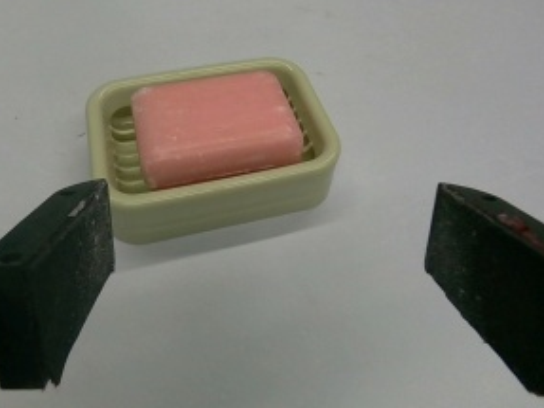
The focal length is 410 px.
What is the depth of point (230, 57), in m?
0.287
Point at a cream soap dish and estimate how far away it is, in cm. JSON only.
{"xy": [207, 205], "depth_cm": 19.4}
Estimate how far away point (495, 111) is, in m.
0.268
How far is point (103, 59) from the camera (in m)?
0.282
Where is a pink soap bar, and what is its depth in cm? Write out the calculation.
Pixel: (215, 128)
Endpoints: (136, 140), (295, 114)
Size in the image = √((295 - 136)² + (140 - 114)²) = 161 px
Real size ≈ 7.6 cm
Depth = focal length × real size / size in the image = 410 × 7.6 / 161 = 19.4 cm
